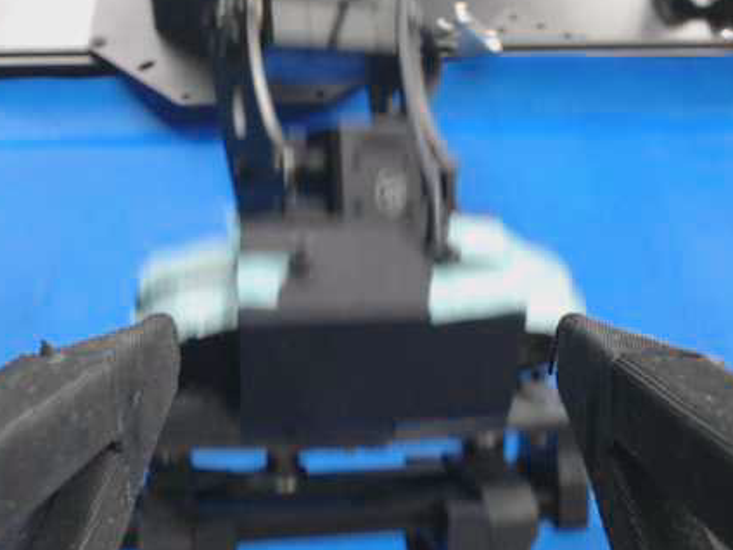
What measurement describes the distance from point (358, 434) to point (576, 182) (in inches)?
16.77

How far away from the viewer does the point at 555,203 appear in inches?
24.55

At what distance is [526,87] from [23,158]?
302 millimetres

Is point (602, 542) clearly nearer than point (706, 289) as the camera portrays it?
Yes

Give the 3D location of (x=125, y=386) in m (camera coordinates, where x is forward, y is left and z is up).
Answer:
(0.140, 0.031, -0.014)

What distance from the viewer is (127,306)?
558 mm

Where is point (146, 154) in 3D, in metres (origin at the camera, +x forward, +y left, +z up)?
(0.634, 0.127, 0.069)

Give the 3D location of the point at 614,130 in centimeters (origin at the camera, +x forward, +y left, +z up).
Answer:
(66.8, -14.9, 8.7)

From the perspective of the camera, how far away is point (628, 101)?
0.683 metres

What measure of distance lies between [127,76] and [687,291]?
344mm

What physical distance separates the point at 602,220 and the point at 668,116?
0.350 ft

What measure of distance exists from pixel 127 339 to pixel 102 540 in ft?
0.087

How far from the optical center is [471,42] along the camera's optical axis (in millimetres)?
676

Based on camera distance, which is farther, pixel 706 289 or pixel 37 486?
pixel 706 289

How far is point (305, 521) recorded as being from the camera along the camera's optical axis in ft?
0.868

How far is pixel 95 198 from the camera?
0.609 metres

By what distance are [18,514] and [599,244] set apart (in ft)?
1.711

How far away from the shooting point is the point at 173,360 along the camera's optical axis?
165 millimetres

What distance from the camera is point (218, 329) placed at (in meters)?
0.229

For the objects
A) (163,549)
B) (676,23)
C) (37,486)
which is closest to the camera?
(37,486)

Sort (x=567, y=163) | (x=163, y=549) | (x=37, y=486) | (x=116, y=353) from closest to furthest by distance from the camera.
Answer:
(x=37, y=486) → (x=116, y=353) → (x=163, y=549) → (x=567, y=163)

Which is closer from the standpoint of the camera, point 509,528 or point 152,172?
point 509,528

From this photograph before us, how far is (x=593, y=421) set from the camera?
145 mm
